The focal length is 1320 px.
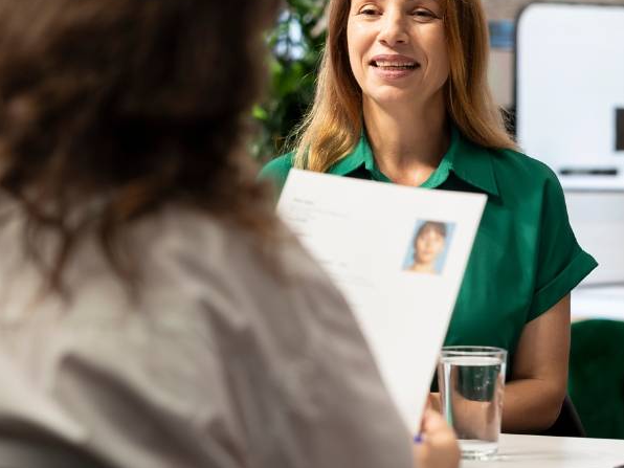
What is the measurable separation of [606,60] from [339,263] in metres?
5.19

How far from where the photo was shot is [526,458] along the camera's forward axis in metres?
1.74

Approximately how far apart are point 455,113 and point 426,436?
89cm

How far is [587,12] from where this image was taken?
645 centimetres

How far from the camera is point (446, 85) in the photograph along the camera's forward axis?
215 centimetres

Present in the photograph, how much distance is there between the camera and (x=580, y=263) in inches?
82.6

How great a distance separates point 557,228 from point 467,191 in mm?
153

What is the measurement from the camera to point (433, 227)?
57.3 inches

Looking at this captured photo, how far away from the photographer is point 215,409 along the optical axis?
0.87 meters

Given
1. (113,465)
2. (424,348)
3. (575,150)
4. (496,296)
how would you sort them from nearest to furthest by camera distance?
1. (113,465)
2. (424,348)
3. (496,296)
4. (575,150)

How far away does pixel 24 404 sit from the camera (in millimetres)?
831

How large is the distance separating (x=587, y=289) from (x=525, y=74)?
111cm

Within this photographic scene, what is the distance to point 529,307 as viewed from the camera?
6.71 ft

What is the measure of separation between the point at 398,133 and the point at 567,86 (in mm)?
4602

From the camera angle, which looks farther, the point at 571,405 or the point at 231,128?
the point at 571,405

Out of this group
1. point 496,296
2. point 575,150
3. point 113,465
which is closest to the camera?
point 113,465

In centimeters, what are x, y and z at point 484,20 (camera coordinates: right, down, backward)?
(28, -35, -214)

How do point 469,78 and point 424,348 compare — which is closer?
point 424,348

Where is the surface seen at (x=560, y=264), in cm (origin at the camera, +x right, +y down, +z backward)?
(39, 5, -209)

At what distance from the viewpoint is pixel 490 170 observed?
212 centimetres

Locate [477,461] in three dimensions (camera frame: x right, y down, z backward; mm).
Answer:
(210, 288, -1692)

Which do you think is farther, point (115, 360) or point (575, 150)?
point (575, 150)

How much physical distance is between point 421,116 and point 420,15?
0.17 m
